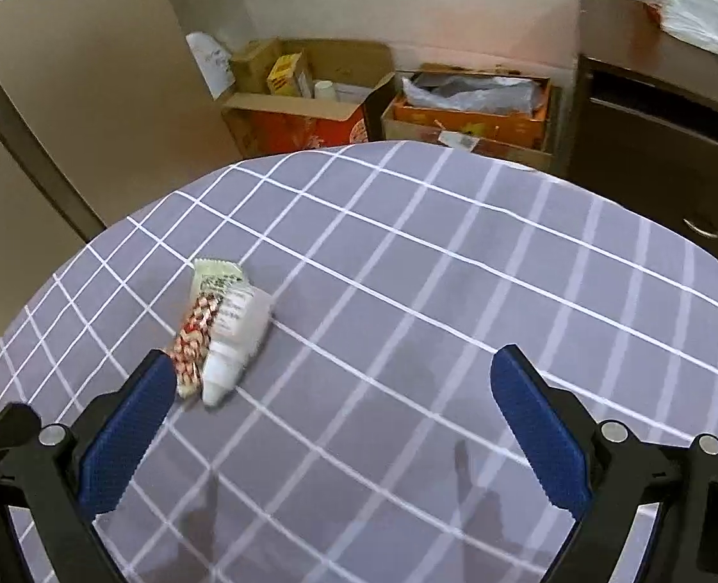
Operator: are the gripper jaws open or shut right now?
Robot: open
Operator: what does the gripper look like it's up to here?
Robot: It seems to be about to pick up the small items lying on the table.
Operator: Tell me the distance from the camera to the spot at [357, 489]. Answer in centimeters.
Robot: 15.1
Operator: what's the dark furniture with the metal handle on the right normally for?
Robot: storing things
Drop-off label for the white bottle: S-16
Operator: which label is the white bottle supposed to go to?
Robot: The white bottle should go to S-16.
